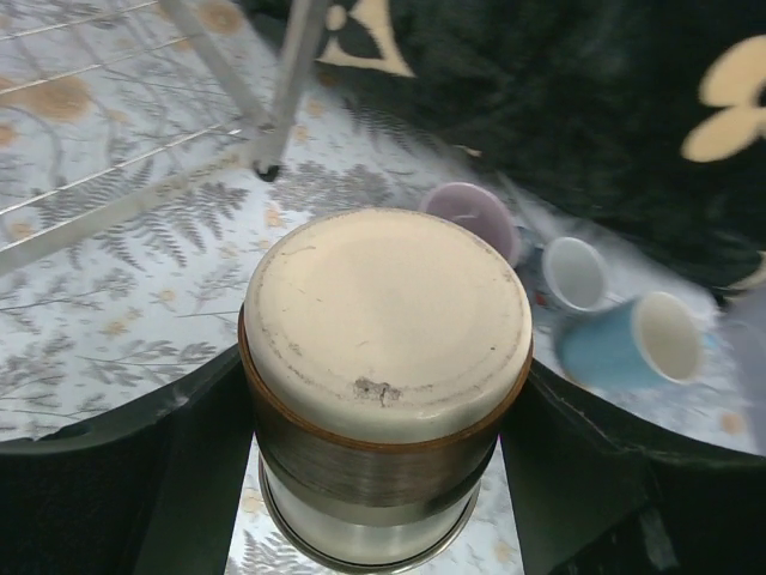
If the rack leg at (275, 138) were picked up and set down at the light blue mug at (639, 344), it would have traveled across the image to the right.
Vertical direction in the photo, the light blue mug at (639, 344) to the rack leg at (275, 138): up.
